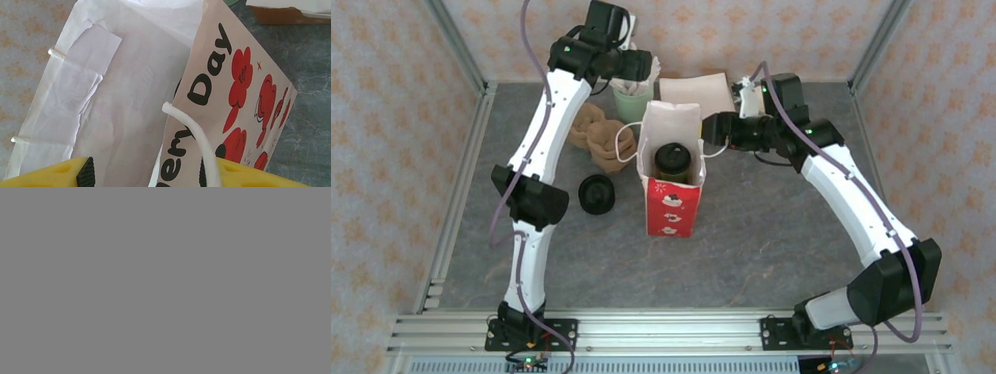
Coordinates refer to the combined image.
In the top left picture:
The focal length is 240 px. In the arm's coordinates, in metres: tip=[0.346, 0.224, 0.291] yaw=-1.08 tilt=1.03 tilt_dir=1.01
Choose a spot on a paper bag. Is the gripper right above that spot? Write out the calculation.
Paper bag: at (149, 105)
Where the gripper would land: (288, 171)
Error right in the picture ≈ -0.111 m
Error up in the picture ≈ 0.075 m
Picture right, in the arm's axes = (cos(yaw), sin(yaw)) = (cos(-1.08), sin(-1.08)) = (0.471, -0.882)
Picture up, in the arm's axes = (-sin(yaw), cos(yaw)) = (0.882, 0.471)
Move = error right * picture right + error up * picture up = -0.111 * (0.471, -0.882) + 0.075 * (0.882, 0.471) = (0.014, 0.133) m
New position = tip + move = (0.346, 0.224) + (0.014, 0.133) = (0.360, 0.357) m
Length of the move = sqrt(0.014^2 + 0.133^2) = 0.134 m
Lined up (within 0.02 m)? 0.134 >= 0.02, so no
